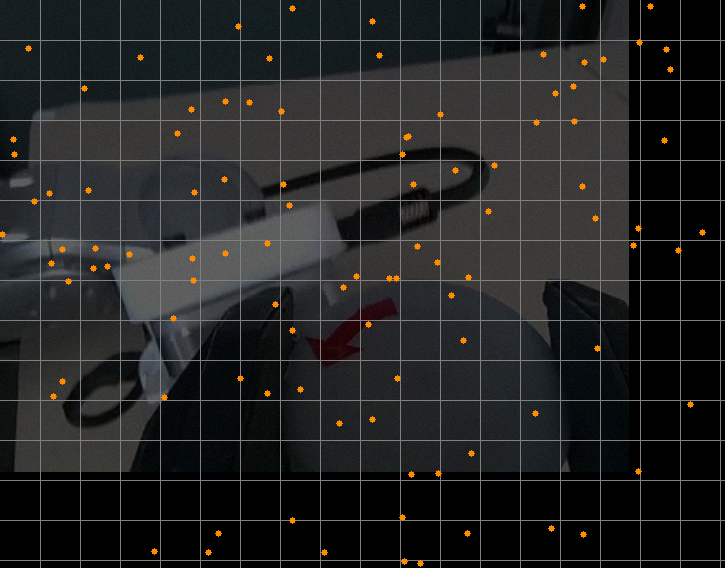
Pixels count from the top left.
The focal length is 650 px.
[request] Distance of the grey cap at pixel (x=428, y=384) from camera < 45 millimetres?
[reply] No.
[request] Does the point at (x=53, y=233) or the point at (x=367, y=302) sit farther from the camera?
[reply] The point at (x=53, y=233).
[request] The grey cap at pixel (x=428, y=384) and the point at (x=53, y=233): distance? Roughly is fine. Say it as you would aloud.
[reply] One hundred fifty-nine millimetres.
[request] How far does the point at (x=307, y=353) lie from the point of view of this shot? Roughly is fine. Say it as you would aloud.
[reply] One hundred fifteen millimetres.
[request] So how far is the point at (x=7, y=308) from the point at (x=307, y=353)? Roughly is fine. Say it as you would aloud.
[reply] One hundred fifty-nine millimetres.
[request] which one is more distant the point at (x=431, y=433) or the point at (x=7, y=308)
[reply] The point at (x=7, y=308).
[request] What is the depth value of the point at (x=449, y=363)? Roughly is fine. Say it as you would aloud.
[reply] One hundred ten millimetres.
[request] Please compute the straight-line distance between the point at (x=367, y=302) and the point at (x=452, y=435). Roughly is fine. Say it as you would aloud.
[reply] Thirty-three millimetres.
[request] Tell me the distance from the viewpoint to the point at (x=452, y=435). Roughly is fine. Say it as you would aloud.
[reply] Ninety-nine millimetres.
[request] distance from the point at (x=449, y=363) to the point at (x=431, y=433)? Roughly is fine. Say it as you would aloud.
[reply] Fifteen millimetres.
